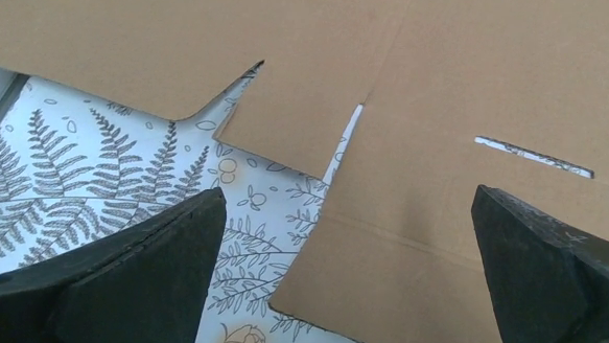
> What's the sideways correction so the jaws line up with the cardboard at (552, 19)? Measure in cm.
12.2 cm to the right
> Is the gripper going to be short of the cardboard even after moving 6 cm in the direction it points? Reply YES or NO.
YES
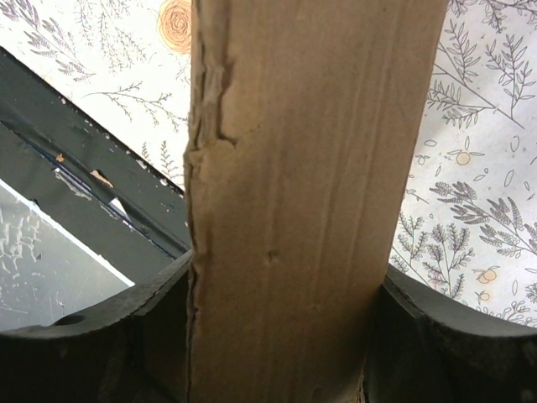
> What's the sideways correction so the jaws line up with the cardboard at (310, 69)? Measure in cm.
0.7 cm to the right
